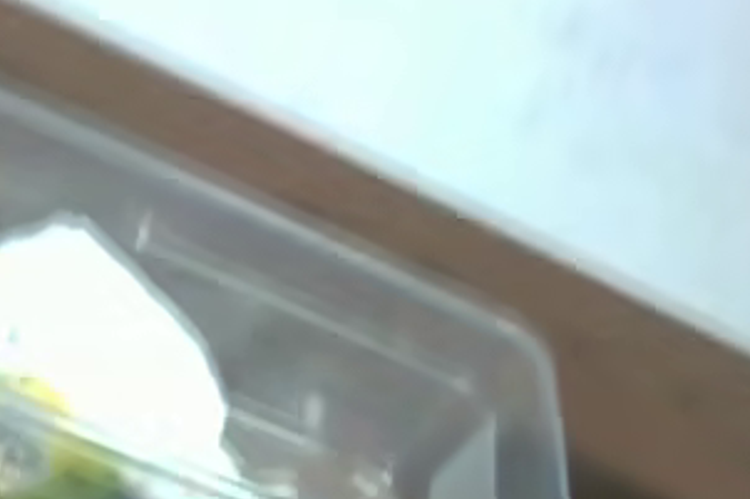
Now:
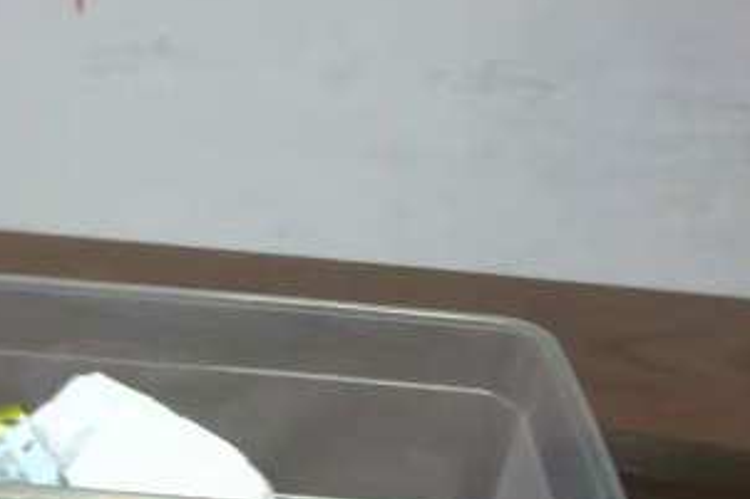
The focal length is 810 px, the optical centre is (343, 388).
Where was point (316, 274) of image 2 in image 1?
[321, 164]
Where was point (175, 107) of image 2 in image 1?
out of view
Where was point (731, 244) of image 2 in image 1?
[720, 280]
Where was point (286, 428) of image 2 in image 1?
[256, 347]
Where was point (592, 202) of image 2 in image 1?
[613, 192]
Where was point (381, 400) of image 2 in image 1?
[359, 355]
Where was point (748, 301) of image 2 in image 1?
[712, 338]
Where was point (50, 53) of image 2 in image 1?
out of view
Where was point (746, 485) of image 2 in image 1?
out of view
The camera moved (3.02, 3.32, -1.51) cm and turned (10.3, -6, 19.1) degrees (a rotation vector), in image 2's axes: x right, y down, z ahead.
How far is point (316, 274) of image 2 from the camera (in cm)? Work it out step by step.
Match in image 1: (321, 164)
Lens distortion: small
Corrected for the turn = (321, 164) rotated by (-10.3, 6, -19.1) degrees = (358, 318)
Disparity in y = 318 − 274 = 44 px
Pixels from centre = 318 − 388 = -70 px
Depth = (focal length × move down − pixels from centre × move ahead) ÷ disparity = (810 × 3.32 − (-70) × (-1.51)) ÷ 44 = (2689.2 − 105.7) ÷ 44 = 2583.5 ÷ 44 = 58.7 cm
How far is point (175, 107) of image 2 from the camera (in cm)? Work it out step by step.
Match in image 1: out of view, so can't triangulate
Depth by eye ≈ 56.8 cm
